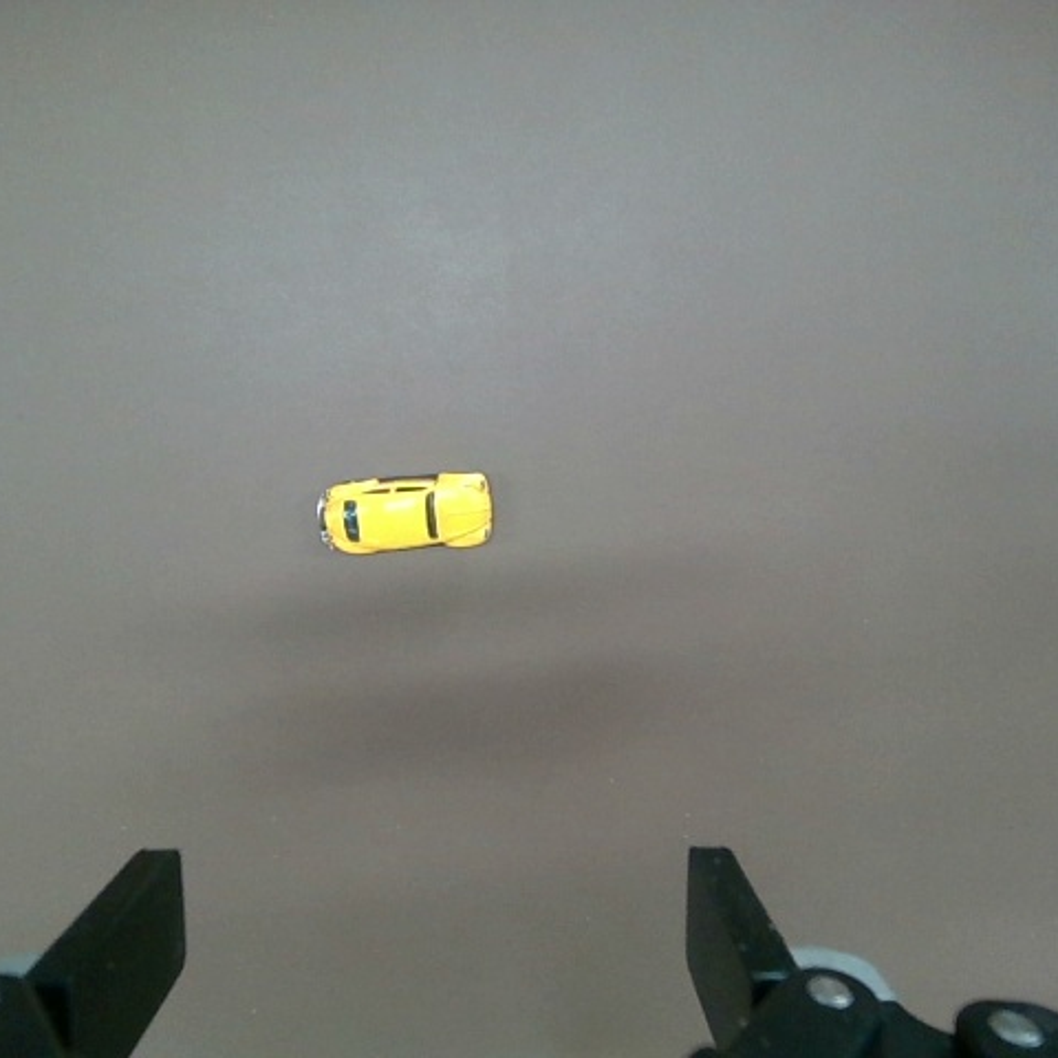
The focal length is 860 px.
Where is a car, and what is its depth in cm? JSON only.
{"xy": [369, 516], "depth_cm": 53.2}
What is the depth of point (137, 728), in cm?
57.6
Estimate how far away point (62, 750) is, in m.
0.58
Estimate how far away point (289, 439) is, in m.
0.55
